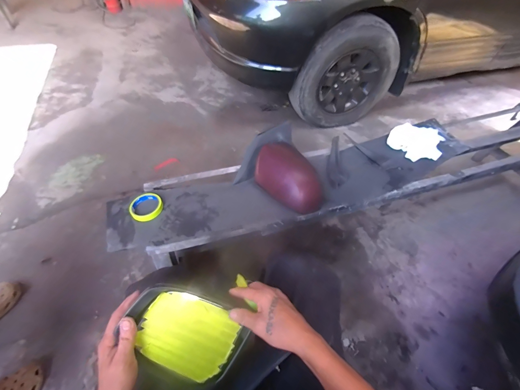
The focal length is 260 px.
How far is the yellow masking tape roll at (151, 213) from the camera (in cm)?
76.0
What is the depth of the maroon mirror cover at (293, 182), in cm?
78.2
